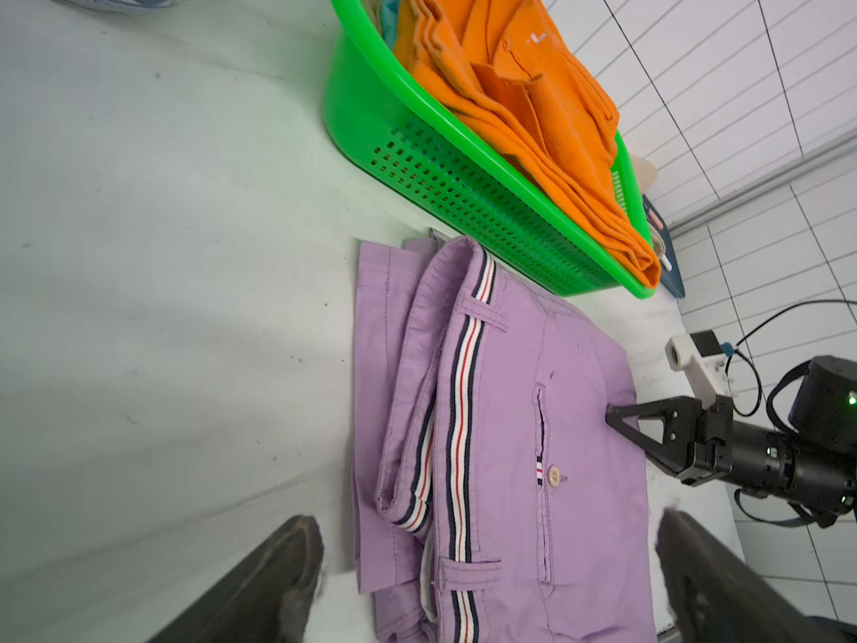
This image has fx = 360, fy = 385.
Query: Could you estimate how far the orange cloth at x=484, y=52 is from the fingertips of the gripper?
Result: about 0.305 meters
Query: Tell me whether the green basket at x=391, y=128 sits left of the fingers. Reply YES or NO.
Result: YES
Query: How far does the TCP still need to travel forward to reach the level of the green basket at x=391, y=128?
Result: about 0.190 meters
